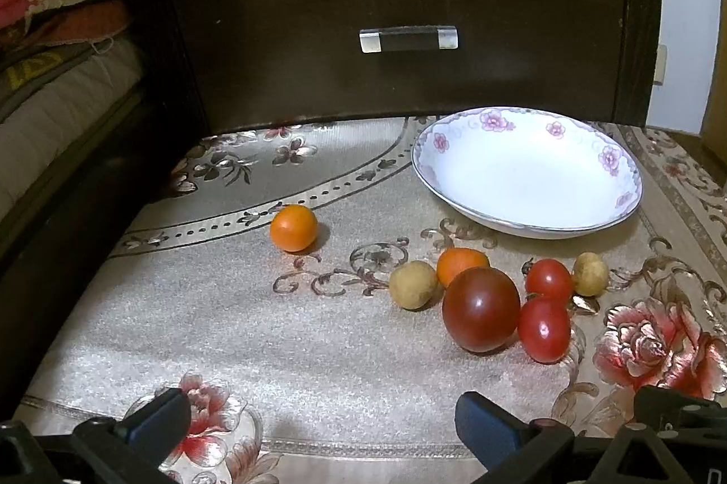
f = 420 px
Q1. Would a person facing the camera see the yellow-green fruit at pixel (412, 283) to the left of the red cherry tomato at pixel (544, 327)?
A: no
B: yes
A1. A: no

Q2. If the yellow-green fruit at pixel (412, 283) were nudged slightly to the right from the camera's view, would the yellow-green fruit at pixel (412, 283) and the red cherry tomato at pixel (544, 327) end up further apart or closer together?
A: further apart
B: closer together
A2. B: closer together

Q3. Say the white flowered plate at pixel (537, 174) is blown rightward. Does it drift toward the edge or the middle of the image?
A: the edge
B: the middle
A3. A: the edge

